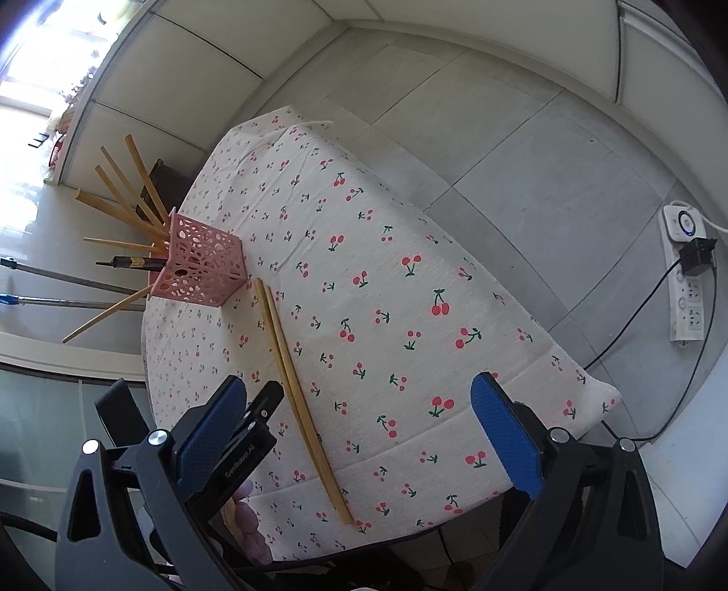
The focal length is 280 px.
- As seen in the photo, which lies farther from the camera: the surface at (173, 413) or the surface at (365, 387)?
- the surface at (173, 413)
- As seen in the photo, which lies farther from the camera: the surface at (172, 274) or the surface at (522, 292)?
- the surface at (522, 292)
- As seen in the photo, which lies farther from the camera: the surface at (427, 261) or the surface at (596, 351)?
- the surface at (596, 351)
